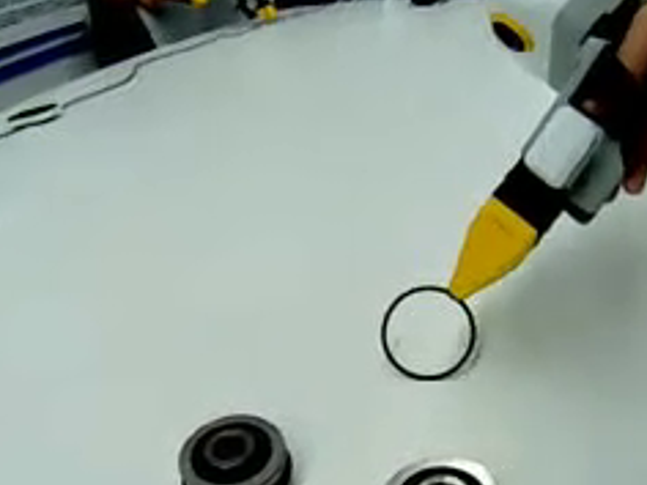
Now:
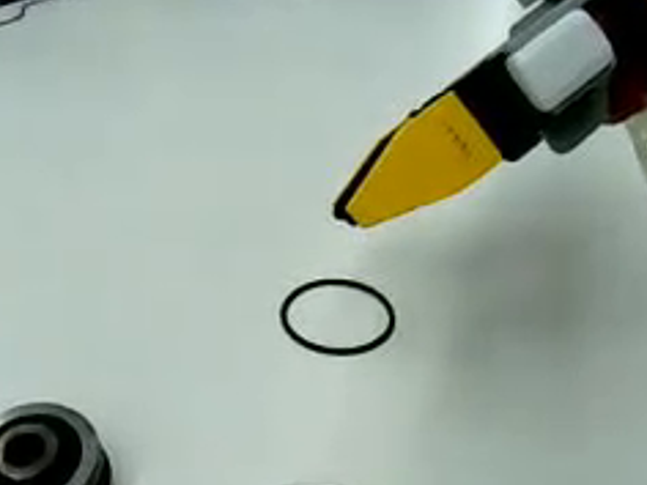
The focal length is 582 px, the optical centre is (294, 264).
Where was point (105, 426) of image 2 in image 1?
[284, 428]
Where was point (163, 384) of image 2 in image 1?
[322, 398]
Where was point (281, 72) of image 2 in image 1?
[383, 125]
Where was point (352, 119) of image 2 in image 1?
[450, 166]
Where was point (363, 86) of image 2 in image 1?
[457, 133]
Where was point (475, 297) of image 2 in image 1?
[559, 315]
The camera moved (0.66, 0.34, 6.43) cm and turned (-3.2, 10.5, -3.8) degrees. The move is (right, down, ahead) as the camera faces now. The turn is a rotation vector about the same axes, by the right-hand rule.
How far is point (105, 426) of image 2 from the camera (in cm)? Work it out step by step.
In image 1: (284, 428)
Lens distortion: too large to triangulate
Estimated depth ≈ 17.6 cm
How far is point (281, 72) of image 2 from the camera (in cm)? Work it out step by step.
In image 1: (383, 125)
Lens distortion: too large to triangulate
Estimated depth ≈ 49.8 cm
